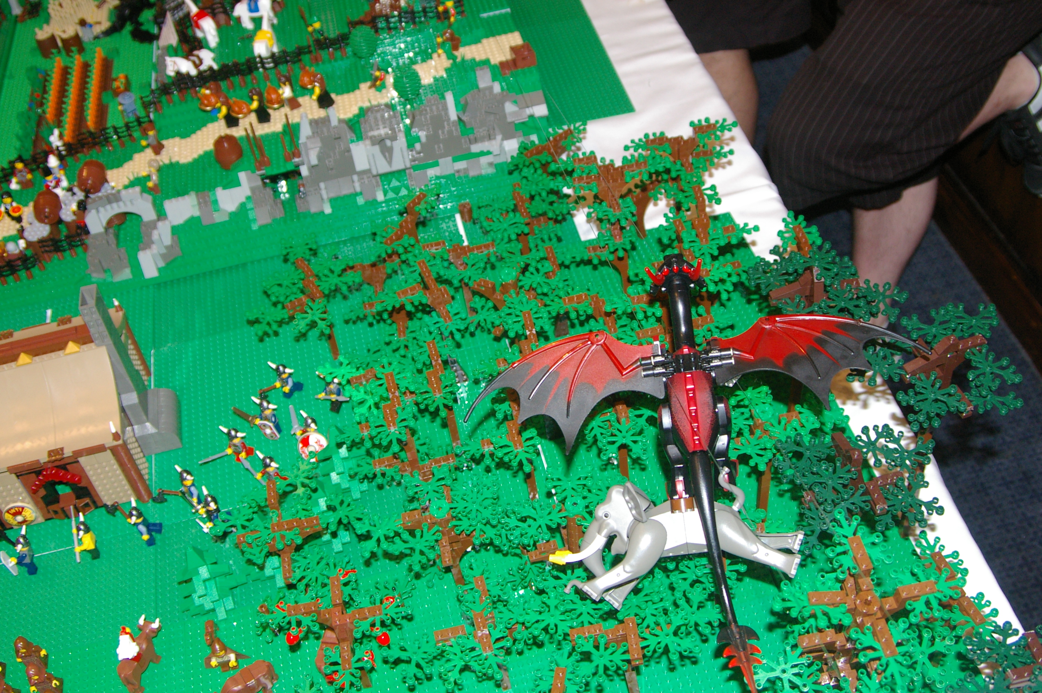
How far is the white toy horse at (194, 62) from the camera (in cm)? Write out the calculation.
Edge pixels: (165, 69), (214, 58)
Physical size ≈ 7.1 cm
Apparent size = √((214 − 165)² + (69 − 58)²) = 50 px
Focal length ≈ 1210 px
Distance = focal length × physical size ÷ apparent size = 1210 × 7.1 ÷ 50 = 171.8 cm
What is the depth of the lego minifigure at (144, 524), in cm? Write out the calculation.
Edge pixels: (130, 501), (162, 530)
Physical size ≈ 4.2 cm
Apparent size = √((162 − 130)² + (530 − 501)²) = 43 px
Distance = focal length × physical size ÷ apparent size = 1210 × 4.2 ÷ 43 = 118.2 cm
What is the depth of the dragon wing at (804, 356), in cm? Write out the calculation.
Edge pixels: (710, 342), (923, 350)
Physical size ≈ 15.0 cm
Apparent size = √((923 − 710)² + (350 − 342)²) = 213 px
Distance = focal length × physical size ÷ apparent size = 1210 × 15.0 ÷ 213 = 85.2 cm
